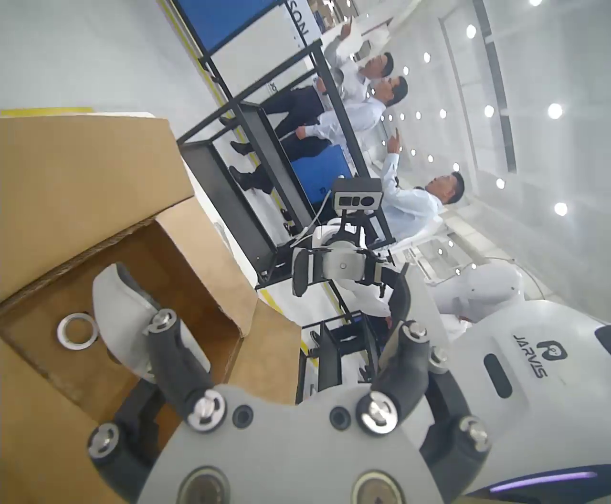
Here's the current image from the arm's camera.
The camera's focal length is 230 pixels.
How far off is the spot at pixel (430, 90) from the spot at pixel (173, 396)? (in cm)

706.1 cm.

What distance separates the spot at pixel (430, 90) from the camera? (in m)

5.018 m.

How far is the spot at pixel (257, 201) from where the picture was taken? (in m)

2.631 m.

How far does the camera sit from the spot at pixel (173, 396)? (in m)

0.062 m.

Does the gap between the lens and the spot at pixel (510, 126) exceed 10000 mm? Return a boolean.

False

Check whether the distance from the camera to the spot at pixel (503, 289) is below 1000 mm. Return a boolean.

True

